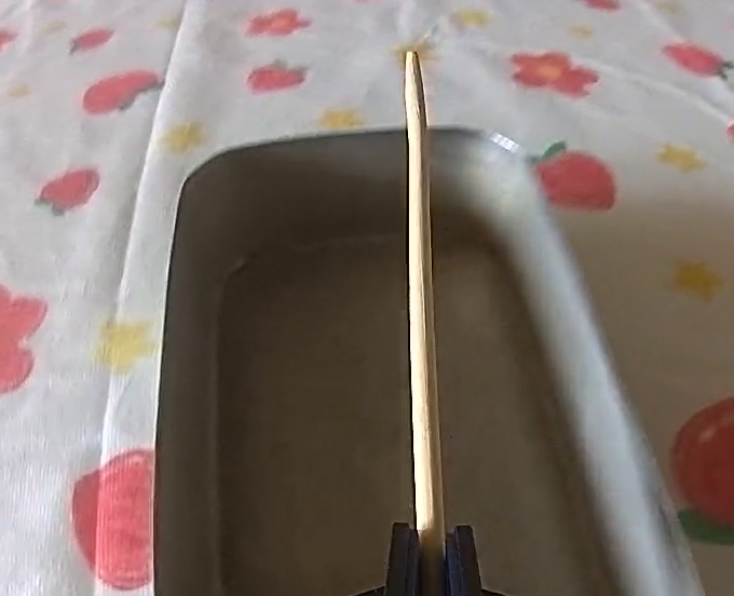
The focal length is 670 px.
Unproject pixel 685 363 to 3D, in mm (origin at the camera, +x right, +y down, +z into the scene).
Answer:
(122, 23, 234)

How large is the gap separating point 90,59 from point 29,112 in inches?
2.59

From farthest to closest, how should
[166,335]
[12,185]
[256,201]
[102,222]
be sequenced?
[12,185] > [102,222] > [256,201] > [166,335]

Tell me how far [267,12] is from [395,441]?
0.350m

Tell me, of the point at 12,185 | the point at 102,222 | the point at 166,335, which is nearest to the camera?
the point at 166,335

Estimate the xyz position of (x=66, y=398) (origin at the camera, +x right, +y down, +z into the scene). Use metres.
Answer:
(-0.114, 0.035, 0.231)

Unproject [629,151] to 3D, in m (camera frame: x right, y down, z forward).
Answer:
(0.136, -0.080, 0.326)

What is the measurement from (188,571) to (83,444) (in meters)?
0.085

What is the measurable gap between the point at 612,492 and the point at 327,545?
8.7cm

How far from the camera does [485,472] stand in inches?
8.15

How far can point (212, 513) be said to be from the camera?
197mm

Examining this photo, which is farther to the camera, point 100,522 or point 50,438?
point 50,438

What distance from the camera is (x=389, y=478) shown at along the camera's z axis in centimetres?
20.7

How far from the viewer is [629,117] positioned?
0.348 m

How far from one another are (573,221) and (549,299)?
0.087m

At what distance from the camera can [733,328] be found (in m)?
0.245

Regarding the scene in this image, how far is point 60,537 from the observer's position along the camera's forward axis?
195 millimetres

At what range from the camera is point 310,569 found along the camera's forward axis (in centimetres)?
18.7

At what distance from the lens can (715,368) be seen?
23.2 centimetres

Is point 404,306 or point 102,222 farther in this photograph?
point 102,222

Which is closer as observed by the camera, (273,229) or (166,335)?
(166,335)

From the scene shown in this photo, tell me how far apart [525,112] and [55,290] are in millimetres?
253

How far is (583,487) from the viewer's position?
0.200 metres
